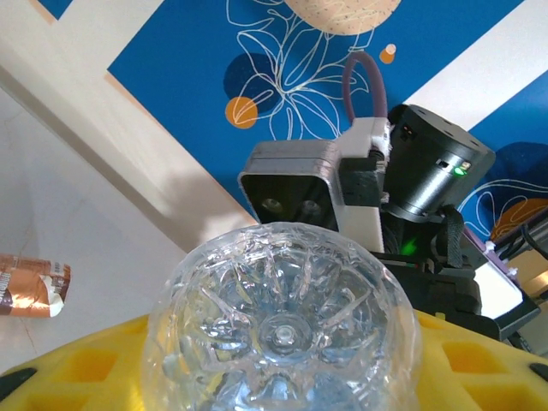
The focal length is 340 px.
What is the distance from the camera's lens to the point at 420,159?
20.1 centimetres

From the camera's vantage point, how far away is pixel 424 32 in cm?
58.1

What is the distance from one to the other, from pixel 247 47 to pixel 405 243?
0.488 meters

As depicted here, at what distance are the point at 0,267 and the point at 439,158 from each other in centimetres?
39.1

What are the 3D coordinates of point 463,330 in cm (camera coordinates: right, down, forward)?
(4.4, 2.9, 7.7)

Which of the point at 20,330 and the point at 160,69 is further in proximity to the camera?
the point at 160,69

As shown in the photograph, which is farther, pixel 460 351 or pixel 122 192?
pixel 122 192

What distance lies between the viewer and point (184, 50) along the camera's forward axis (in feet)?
1.987

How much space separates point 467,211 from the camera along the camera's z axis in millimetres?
691

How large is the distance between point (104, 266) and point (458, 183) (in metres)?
0.469

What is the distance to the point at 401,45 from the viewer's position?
1.933 feet

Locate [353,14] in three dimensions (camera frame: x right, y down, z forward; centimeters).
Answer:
(13.6, -32.7, 57.5)

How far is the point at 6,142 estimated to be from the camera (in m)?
0.496

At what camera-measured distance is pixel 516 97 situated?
611mm

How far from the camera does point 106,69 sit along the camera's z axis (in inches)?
24.52

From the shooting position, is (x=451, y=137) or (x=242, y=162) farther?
(x=242, y=162)

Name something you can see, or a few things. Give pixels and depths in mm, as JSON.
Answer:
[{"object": "brownish crumpled bottle", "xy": [30, 284], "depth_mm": 330}]

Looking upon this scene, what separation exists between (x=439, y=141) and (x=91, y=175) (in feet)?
1.918
